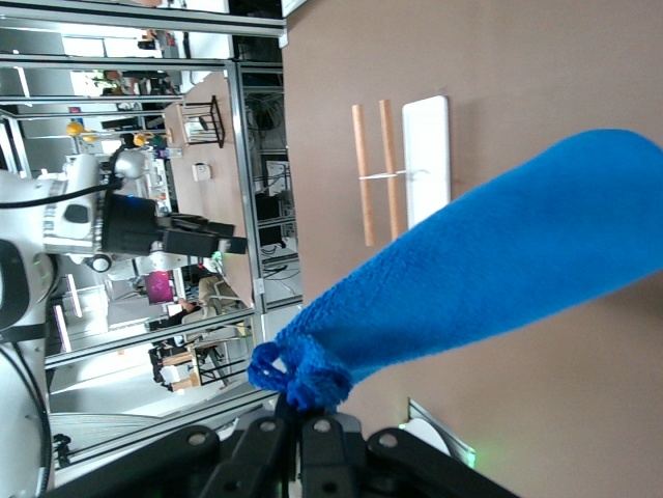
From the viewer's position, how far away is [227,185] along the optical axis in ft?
6.870

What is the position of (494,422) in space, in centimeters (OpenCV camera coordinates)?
(28.5, 30.5, 70.6)

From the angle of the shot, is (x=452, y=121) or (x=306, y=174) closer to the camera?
(x=452, y=121)

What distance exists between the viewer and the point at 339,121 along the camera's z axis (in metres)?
0.987

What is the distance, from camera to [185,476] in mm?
102

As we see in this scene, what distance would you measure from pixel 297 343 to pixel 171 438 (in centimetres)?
5.2

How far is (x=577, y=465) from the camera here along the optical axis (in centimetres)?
57.6

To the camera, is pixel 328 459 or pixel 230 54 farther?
pixel 230 54

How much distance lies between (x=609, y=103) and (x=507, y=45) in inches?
6.70

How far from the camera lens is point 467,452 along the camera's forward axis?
789 millimetres

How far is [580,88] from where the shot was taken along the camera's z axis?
48.1 centimetres

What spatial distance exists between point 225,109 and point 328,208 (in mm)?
1057

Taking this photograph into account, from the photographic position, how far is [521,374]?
63.7 cm

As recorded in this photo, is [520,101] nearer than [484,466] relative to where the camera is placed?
Yes

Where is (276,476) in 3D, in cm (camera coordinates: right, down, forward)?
(-1.5, 5.9, 10.3)

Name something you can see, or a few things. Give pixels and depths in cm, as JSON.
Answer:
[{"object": "towel", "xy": [477, 291], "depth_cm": 16.8}]

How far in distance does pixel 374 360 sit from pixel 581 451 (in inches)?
22.88

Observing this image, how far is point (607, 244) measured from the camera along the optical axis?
181 millimetres
